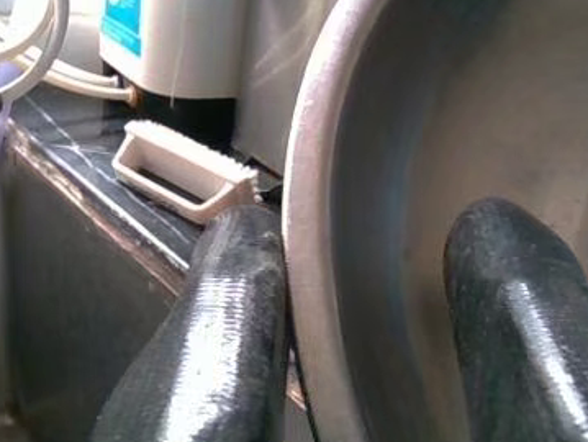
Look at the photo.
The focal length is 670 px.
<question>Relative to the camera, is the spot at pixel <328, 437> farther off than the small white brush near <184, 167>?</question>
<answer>Nope</answer>
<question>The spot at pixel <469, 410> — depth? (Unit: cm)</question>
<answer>7.7 cm</answer>
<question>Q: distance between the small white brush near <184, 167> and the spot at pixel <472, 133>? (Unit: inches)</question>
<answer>8.0 in</answer>
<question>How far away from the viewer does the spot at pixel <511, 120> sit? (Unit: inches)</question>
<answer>5.2 in</answer>
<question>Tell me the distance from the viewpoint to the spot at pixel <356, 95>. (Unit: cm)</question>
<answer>10.1 cm</answer>
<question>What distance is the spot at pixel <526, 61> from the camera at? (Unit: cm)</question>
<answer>13.4 cm</answer>
